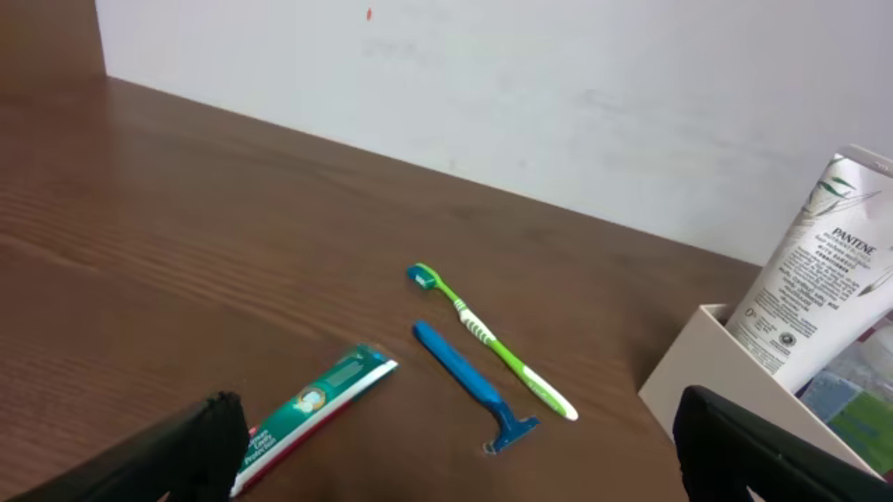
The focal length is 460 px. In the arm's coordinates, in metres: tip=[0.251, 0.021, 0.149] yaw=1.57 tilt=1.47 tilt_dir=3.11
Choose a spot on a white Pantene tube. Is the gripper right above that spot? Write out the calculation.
White Pantene tube: pixel (819, 294)
Where the gripper would land: below the picture
Gap right in the picture ≈ 0.224 m
Gap up in the picture ≈ 0.140 m
Picture right, in the arm's axes = (cos(yaw), sin(yaw)) = (cos(1.57), sin(1.57)) = (0.001, 1.000)
Picture up, in the arm's axes = (-sin(yaw), cos(yaw)) = (-1.000, 0.001)
Move = gap right × picture right + gap up × picture up = 0.224 × (0.001, 1.000) + 0.140 × (-1.000, 0.001) = (-0.140, 0.224) m
Goal = tip + move = (0.251, 0.021) + (-0.140, 0.224) = (0.111, 0.245) m
Length of the move = √((-0.140)² + 0.224²) = 0.264 m
Lined up (within 0.02 m)? 0.264 ≥ 0.02, so no
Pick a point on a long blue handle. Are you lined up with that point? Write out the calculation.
Long blue handle: pixel (479, 388)
Where the gripper would land: below the picture
Gap right in the picture ≈ 0.060 m
Gap up in the picture ≈ 0.142 m
Picture right, in the arm's axes = (cos(yaw), sin(yaw)) = (cos(1.57), sin(1.57)) = (0.001, 1.000)
Picture up, in the arm's axes = (-sin(yaw), cos(yaw)) = (-1.000, 0.001)
Move = gap right × picture right + gap up × picture up = 0.060 × (0.001, 1.000) + 0.142 × (-1.000, 0.001) = (-0.142, 0.060) m
Goal = tip + move = (0.251, 0.021) + (-0.142, 0.060) = (0.109, 0.081) m
Length of the move = √((-0.142)² + 0.060²) = 0.154 m
Lined up (within 0.02 m)? 0.154 ≥ 0.02, so no
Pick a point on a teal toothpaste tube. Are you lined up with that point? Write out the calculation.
Teal toothpaste tube: pixel (364, 367)
Where the gripper would land: below the picture
Gap right in the picture ≈ -0.016 m
Gap up in the picture ≈ 0.147 m
Picture right, in the arm's axes = (cos(yaw), sin(yaw)) = (cos(1.57), sin(1.57)) = (0.001, 1.000)
Picture up, in the arm's axes = (-sin(yaw), cos(yaw)) = (-1.000, 0.001)
Move = gap right × picture right + gap up × picture up = -0.016 × (0.001, 1.000) + 0.147 × (-1.000, 0.001) = (-0.147, -0.016) m
Goal = tip + move = (0.251, 0.021) + (-0.147, -0.016) = (0.104, 0.005) m
Length of the move = √((-0.147)² + (-0.016)²) = 0.148 m
Lined up (within 0.02 m)? 0.148 ≥ 0.02, so no
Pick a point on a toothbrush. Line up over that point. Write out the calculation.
Toothbrush: pixel (420, 272)
Where the gripper would land: below the picture
Gap right in the picture ≈ 0.014 m
Gap up in the picture ≈ 0.266 m
Picture right, in the arm's axes = (cos(yaw), sin(yaw)) = (cos(1.57), sin(1.57)) = (0.001, 1.000)
Picture up, in the arm's axes = (-sin(yaw), cos(yaw)) = (-1.000, 0.001)
Move = gap right × picture right + gap up × picture up = 0.014 × (0.001, 1.000) + 0.266 × (-1.000, 0.001) = (-0.266, 0.014) m
Goal = tip + move = (0.251, 0.021) + (-0.266, 0.014) = (-0.015, 0.035) m
Length of the move = √((-0.266)² + 0.014²) = 0.266 m
Lined up before the move (within 0.02 m)? 0.266 ≥ 0.02, so no
